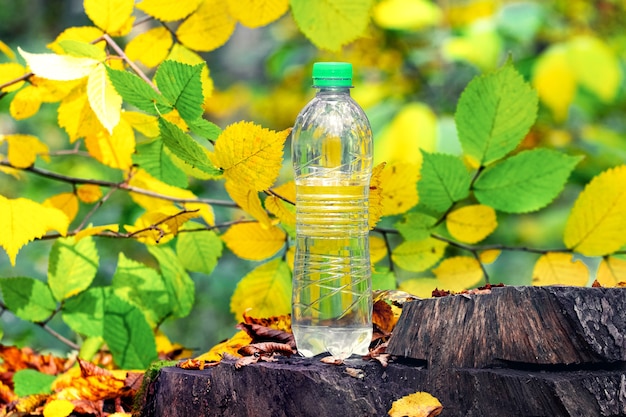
Estimate the distance from the camera to the plastic water bottle. Use centimeters.

111.5 cm

Where along the depth axis is the green bottle cap, counting from the camera? Use centimeters.

104.1 cm

For the log: distance between the green leaf @ (525, 180) and the green bottle cap @ (332, 74)? Use centimeters.

22.9 cm

How far is the point at (582, 348) from me, looking through this camera? Use centimeters.

94.6 cm

